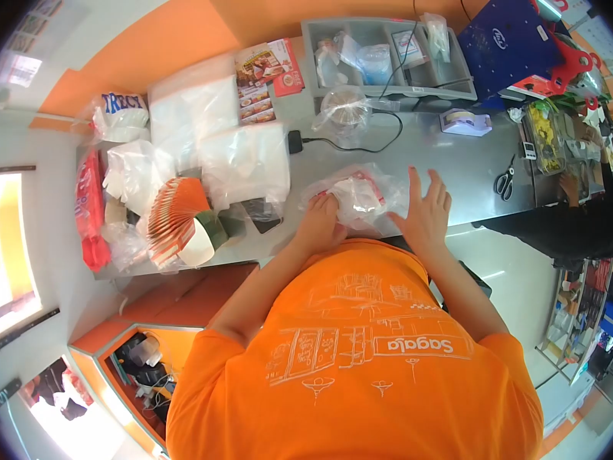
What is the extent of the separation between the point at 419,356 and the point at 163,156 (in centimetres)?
81.0

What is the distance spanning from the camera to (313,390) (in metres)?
0.19

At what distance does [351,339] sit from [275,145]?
0.53 m

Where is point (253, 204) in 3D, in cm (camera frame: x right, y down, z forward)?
(-15.2, -7.3, 66.1)

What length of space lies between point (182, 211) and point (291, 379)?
449 mm

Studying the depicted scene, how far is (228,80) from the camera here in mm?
558

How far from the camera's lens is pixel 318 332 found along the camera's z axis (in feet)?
0.84

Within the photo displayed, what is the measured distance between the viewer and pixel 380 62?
444 mm

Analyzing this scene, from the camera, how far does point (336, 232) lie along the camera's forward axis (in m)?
0.54

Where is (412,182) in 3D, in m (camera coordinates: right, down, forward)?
(0.195, -0.088, 0.395)

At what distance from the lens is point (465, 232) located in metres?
1.43

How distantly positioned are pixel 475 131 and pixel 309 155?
2.117 feet

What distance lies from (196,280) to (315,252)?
123.6 centimetres

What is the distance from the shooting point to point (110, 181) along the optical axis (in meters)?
0.65

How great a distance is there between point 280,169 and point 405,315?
502 millimetres

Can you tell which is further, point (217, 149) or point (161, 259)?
point (217, 149)

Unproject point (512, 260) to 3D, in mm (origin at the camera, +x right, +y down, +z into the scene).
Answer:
(2414, 349, 1951)

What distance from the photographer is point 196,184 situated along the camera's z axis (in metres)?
0.61

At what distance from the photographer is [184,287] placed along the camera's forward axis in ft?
4.48
